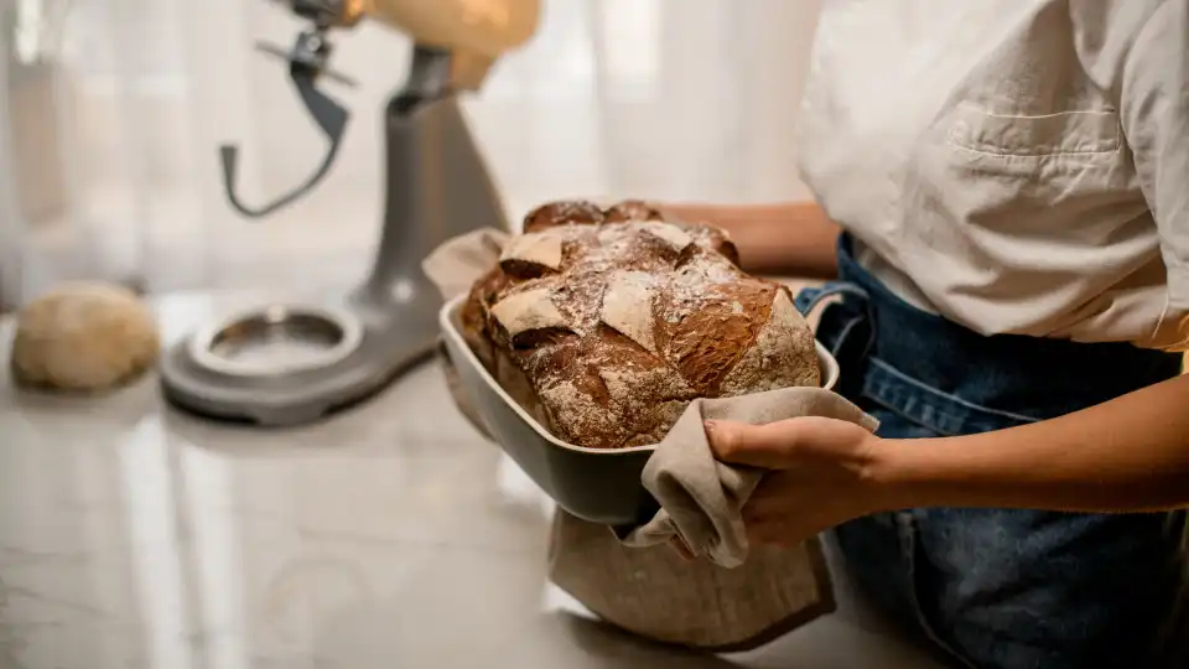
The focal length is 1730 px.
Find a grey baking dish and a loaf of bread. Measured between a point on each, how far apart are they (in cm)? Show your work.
Grey baking dish: pixel (559, 459), depth ~ 110.4 cm
Loaf of bread: pixel (629, 323), depth ~ 113.1 cm
Gap across the image ~ 9.7 cm
Depth gap = 113.1 - 110.4 = 2.7 cm
Straight-line distance = sqrt(gap across the image**2 + depth gap**2) = sqrt(9.7**2 + 2.7**2) = 10.1 cm
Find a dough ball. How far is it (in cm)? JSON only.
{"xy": [83, 338], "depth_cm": 158.1}
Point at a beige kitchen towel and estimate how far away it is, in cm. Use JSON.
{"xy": [716, 482], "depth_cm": 104.1}
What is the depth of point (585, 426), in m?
1.10
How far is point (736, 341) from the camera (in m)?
1.12
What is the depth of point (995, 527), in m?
1.23
